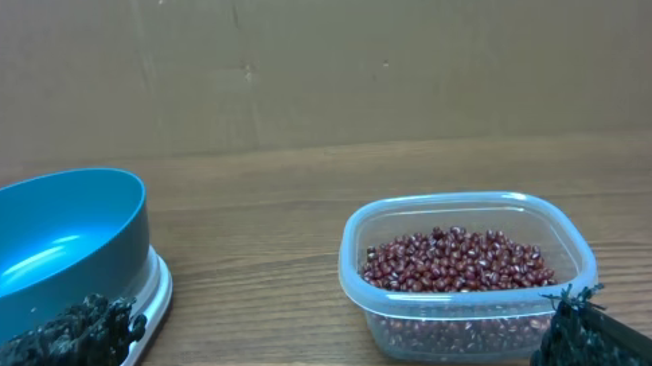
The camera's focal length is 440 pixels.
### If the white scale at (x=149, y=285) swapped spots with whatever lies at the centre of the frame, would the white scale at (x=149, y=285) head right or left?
right

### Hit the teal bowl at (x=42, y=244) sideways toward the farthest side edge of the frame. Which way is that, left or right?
right

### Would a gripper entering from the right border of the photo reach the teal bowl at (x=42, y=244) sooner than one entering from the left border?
no

